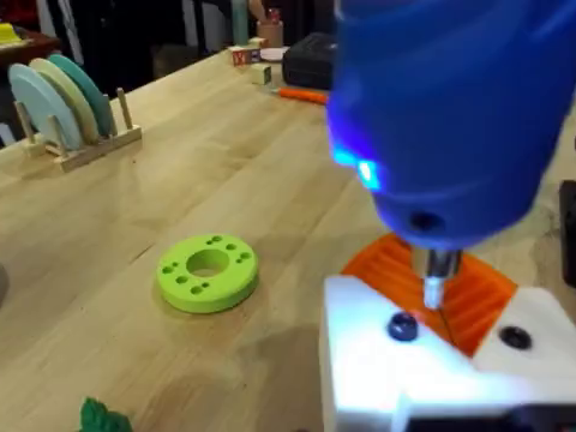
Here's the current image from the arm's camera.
What's the depth of the orange pen at x=304, y=93 in this frame, in inches?
The orange pen at x=304, y=93 appears at a camera distance of 30.4 inches.
Which would the camera see as farther away: the point at x=262, y=289 or the point at x=100, y=216?
As for the point at x=262, y=289 and the point at x=100, y=216, the farther away is the point at x=100, y=216.
What is the depth value of the bright-green disc at x=208, y=270, in inches?
The depth at the bright-green disc at x=208, y=270 is 16.2 inches.
